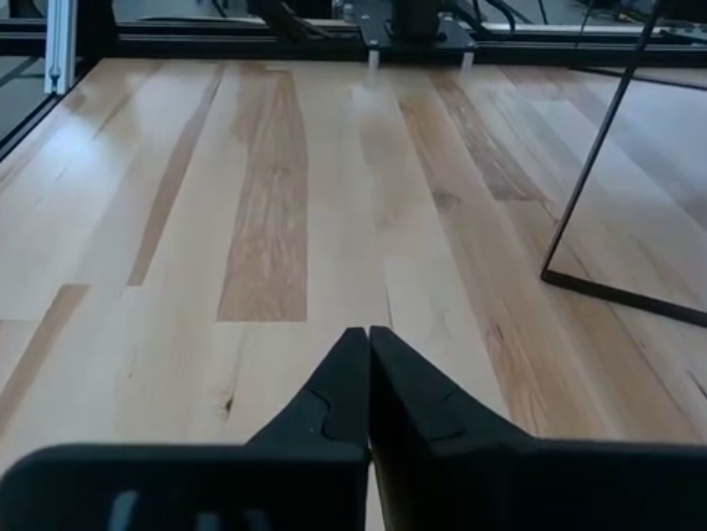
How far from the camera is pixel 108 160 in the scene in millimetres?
359

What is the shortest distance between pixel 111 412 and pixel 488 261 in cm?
21.9

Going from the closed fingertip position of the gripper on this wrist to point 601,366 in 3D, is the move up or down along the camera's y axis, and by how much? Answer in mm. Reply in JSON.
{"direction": "down", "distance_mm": 29}

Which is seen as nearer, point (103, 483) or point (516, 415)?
point (103, 483)

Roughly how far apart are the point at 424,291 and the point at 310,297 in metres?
0.064

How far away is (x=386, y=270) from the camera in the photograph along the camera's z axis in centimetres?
28.1

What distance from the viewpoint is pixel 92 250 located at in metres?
0.277

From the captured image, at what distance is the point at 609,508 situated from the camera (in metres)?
0.036

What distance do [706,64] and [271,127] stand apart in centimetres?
53.1

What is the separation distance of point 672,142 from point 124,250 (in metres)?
0.455

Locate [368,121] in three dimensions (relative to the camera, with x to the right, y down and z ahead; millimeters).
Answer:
(13, -130, 437)

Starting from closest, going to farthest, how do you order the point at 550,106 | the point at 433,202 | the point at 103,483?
the point at 103,483 → the point at 433,202 → the point at 550,106

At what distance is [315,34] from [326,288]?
1.297ft

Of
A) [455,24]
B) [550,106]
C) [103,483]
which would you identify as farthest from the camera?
[455,24]

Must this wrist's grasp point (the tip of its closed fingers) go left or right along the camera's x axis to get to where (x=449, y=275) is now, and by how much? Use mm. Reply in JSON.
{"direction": "right", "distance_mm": 53}

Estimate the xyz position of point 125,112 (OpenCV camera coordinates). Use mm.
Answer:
(-209, -140, 423)

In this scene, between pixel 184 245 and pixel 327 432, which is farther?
pixel 184 245

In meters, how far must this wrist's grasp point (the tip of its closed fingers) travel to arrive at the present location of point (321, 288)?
0.158

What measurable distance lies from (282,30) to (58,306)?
0.412m

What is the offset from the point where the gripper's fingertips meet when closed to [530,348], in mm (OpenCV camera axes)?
(86, 22, 135)

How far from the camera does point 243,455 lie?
0.034 meters

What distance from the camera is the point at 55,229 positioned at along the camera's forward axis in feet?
0.948

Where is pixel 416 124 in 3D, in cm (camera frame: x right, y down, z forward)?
(5.5, -12.6, 43.6)

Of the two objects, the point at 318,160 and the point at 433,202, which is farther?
the point at 318,160

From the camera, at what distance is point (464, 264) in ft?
0.954

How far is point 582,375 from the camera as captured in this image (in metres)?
0.234

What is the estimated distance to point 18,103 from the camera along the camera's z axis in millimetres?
424
